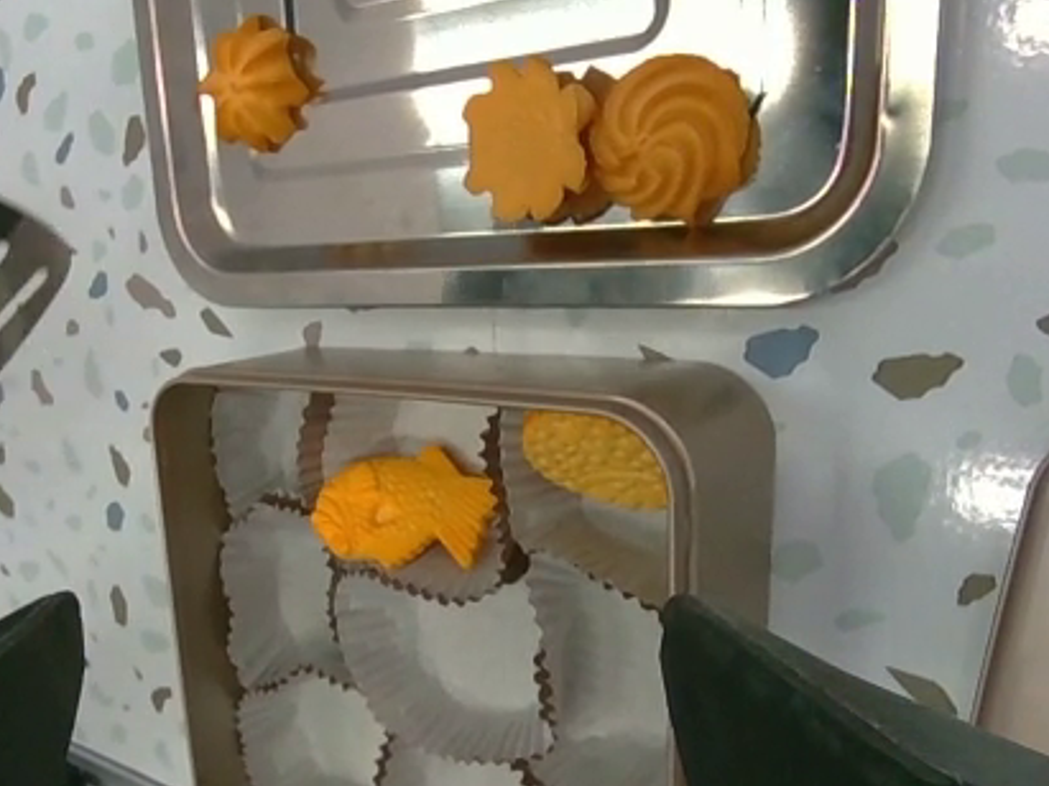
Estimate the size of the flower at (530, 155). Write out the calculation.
Real size ≈ 4.1 cm
Opposite edges: (527, 59), (533, 220)
Size in the image = sqrt((533 - 527)^2 + (220 - 59)^2) = 161 px
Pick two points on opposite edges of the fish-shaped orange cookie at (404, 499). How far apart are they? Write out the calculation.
Real size ≈ 3.5 cm
Opposite edges: (404, 455), (404, 565)
Size in the image = 565 - 455 = 110 px
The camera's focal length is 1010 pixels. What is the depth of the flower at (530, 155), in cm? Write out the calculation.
Distance = focal length * real size / size in the image = 1010 * 4.1 / 161 = 25.7 cm
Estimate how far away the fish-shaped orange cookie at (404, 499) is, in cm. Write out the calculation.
Distance = focal length * real size / size in the image = 1010 * 3.5 / 110 = 32.1 cm
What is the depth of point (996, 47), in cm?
21.1
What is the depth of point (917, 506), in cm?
24.3
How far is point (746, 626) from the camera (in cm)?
12.5
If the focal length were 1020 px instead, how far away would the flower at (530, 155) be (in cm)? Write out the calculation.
Distance = focal length * real size / size in the image = 1020 * 4.1 / 161 = 26.0 cm
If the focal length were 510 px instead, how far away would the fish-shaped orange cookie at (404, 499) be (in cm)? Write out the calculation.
Distance = focal length * real size / size in the image = 510 * 3.5 / 110 = 16.2 cm
